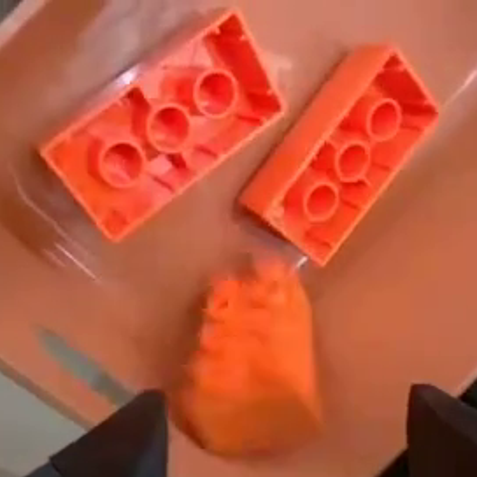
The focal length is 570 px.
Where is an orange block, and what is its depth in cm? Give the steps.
Pixel: (321, 181)
Endpoints: (280, 233), (408, 66)
Apparent span = √((408 − 280)² + (233 − 66)²) = 210 px
Real span ≈ 6.9 cm
Depth = focal length × real span / apparent span = 570 × 6.9 / 210 = 18.7 cm
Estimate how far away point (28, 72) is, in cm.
15.8
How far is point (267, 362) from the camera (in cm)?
17.3
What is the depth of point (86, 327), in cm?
18.1
